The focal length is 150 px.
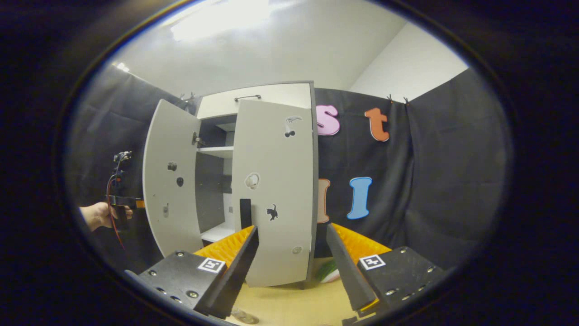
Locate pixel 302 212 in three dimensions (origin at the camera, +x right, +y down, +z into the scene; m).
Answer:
(0.042, 0.176, 0.467)

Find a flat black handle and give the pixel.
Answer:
[245, 213]

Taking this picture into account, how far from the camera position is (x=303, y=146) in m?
0.480

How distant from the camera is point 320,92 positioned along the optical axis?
35.39 inches

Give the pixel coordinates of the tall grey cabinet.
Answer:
(253, 181)

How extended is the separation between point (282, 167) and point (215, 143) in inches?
16.55

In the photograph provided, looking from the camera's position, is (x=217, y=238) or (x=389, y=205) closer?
(x=217, y=238)

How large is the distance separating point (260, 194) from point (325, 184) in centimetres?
49.0

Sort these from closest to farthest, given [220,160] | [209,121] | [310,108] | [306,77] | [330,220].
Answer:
[310,108]
[209,121]
[220,160]
[330,220]
[306,77]

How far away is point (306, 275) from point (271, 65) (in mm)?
2474

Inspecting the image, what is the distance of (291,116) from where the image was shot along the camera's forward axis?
1.550 ft

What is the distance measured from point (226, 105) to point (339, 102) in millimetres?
731

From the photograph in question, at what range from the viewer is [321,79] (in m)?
2.082

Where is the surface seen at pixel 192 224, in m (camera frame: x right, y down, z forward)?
(-0.407, 0.272, 0.457)

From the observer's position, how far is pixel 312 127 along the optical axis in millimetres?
493

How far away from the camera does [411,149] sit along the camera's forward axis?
31.44 inches

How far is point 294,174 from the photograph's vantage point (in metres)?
0.468

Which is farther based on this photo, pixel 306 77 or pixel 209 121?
pixel 306 77

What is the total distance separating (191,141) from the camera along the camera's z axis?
1.554 feet
